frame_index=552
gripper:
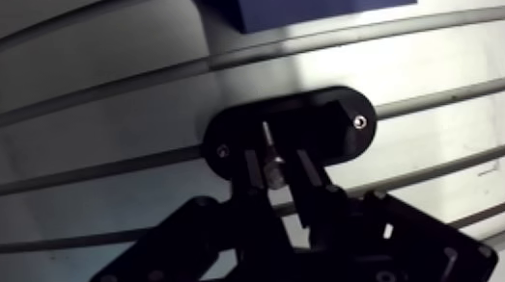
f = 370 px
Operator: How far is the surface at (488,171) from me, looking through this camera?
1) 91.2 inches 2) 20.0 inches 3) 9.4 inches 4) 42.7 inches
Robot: 3
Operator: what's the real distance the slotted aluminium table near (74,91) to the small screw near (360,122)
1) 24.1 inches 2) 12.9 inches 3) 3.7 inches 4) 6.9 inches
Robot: 4
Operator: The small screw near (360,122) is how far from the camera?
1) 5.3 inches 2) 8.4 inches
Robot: 2
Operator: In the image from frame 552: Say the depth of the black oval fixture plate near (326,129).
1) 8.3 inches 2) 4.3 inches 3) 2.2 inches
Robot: 1
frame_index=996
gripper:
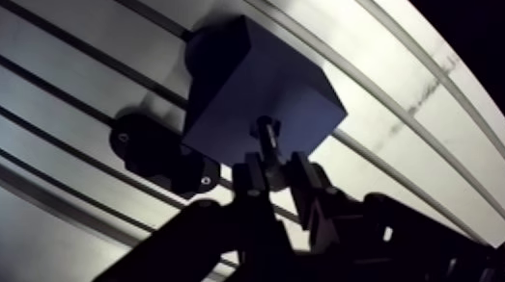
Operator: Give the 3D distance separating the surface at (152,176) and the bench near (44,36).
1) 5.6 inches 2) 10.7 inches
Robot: 1
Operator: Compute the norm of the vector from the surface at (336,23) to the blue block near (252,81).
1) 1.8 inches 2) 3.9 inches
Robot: 2
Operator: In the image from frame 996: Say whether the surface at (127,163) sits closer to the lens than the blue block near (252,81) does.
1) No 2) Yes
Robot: 1
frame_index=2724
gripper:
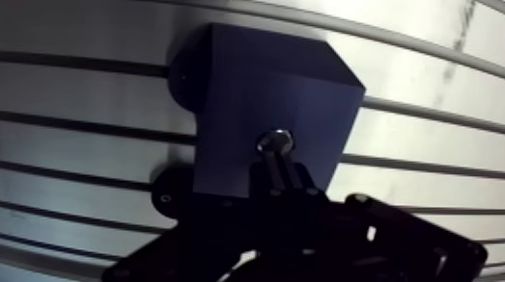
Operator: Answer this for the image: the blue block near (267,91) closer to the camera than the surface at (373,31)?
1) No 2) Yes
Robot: 2
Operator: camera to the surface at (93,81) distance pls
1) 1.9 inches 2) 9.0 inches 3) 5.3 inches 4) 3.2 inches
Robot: 2
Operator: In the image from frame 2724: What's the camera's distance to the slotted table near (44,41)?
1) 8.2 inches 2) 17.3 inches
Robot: 1
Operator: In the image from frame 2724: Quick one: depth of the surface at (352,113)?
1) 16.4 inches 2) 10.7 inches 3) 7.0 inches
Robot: 3
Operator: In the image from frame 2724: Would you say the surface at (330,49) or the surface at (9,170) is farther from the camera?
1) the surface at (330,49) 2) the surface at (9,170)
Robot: 2
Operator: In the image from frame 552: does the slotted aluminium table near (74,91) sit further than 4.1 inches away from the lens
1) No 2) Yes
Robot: 2
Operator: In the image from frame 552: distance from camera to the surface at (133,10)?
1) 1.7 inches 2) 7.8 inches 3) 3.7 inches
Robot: 2
